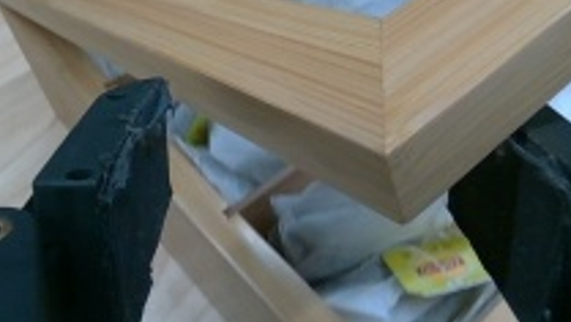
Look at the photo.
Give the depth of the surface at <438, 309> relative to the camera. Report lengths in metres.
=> I'd estimate 0.172 m.
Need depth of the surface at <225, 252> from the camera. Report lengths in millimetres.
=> It's about 163 mm away.
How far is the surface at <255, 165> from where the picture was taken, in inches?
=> Close to 8.3 in.
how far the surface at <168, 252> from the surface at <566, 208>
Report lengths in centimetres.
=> I get 19.3 cm.
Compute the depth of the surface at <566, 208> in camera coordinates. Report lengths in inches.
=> The surface at <566, 208> sits about 3.0 in away.
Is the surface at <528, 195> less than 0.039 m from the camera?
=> no
